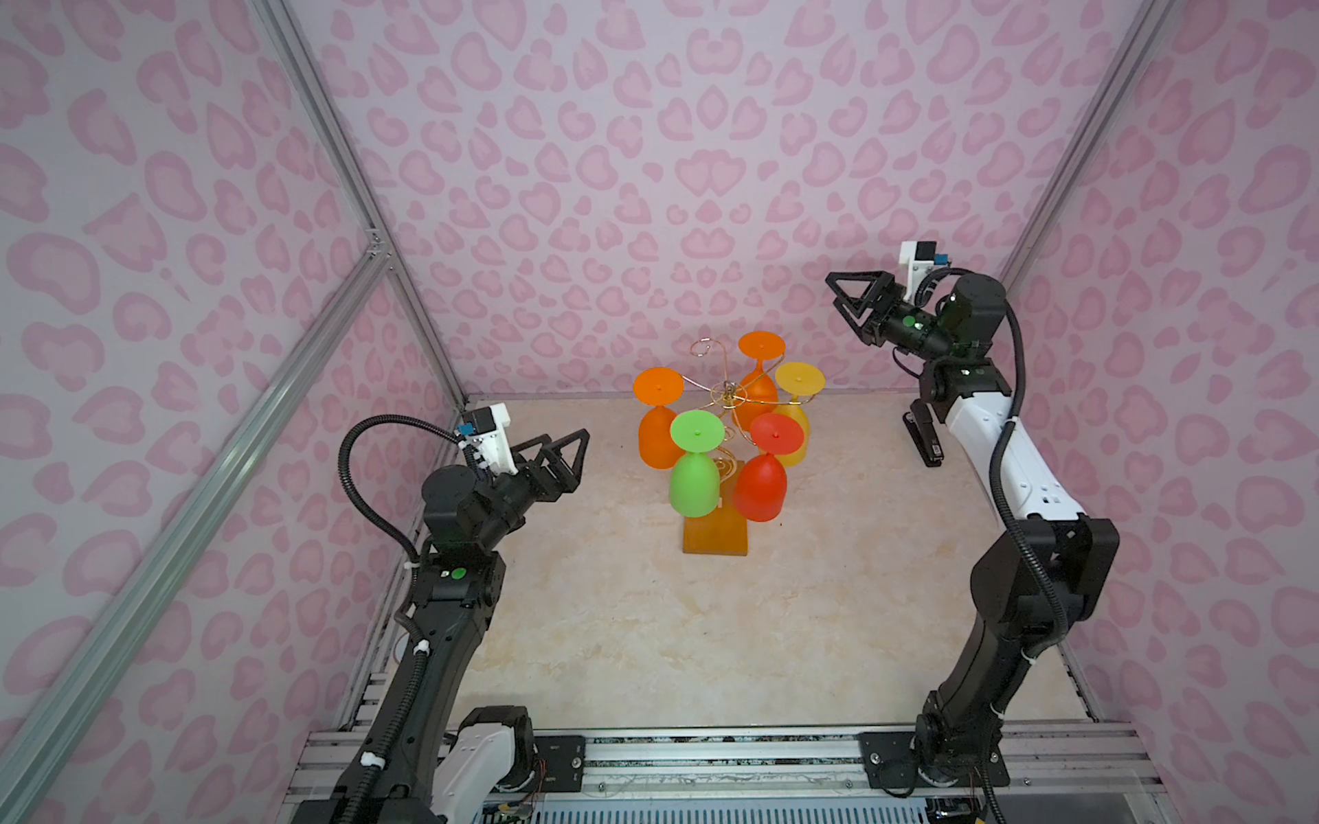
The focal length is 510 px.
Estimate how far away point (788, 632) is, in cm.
87.5
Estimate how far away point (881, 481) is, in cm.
108.3
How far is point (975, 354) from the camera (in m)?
0.639
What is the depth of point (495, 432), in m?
0.636
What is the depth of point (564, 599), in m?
0.924
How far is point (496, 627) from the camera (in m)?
0.883
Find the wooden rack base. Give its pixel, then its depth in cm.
(721, 531), 98.6 cm
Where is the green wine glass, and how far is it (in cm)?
(695, 473), 76.1 cm
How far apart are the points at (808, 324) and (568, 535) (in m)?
0.675
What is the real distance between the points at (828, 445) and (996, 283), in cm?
56.3
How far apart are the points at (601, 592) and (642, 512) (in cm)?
17.9
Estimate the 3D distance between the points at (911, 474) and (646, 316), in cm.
65.5
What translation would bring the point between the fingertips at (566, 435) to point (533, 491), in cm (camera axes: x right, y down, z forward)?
-2.7, 7.2, -7.0
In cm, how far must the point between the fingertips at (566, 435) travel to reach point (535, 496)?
10.5
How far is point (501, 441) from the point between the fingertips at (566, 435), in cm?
11.0
